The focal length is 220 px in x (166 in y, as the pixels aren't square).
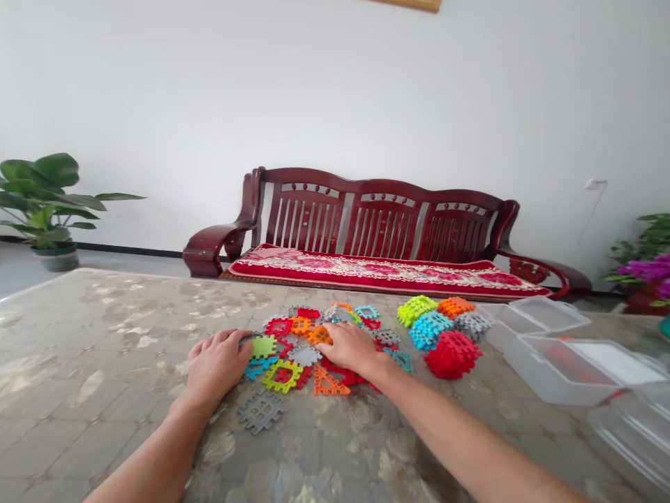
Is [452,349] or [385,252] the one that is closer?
[452,349]

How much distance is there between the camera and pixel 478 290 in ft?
3.509

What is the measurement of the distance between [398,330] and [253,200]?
46.85 inches

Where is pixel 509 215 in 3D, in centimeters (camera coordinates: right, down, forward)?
(114.6, -31.1, 140.5)

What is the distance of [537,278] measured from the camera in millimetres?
1168

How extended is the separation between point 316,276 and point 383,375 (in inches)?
27.10

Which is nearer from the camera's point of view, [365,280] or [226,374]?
[226,374]

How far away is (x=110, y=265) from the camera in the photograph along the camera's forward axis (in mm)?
1558

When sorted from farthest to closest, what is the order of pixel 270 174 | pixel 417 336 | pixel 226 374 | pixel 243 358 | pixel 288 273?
pixel 270 174
pixel 288 273
pixel 417 336
pixel 243 358
pixel 226 374

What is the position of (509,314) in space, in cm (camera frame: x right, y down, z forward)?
(47.3, 22.5, 58.9)

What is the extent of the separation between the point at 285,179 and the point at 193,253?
29.49 inches

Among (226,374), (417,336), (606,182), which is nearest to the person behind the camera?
(226,374)

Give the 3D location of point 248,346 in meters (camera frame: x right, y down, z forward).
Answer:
(-0.155, 0.226, 0.402)

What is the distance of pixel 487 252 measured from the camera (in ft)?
4.947

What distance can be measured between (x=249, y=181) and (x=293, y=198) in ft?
0.870

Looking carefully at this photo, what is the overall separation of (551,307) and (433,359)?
0.403m

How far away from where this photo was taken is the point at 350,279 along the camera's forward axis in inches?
39.15

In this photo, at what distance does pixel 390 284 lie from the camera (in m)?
0.999

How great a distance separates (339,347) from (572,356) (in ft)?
1.827

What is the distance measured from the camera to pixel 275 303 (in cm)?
57.8

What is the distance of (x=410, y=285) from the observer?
39.77 inches

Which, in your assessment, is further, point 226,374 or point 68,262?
point 68,262

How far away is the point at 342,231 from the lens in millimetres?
1423
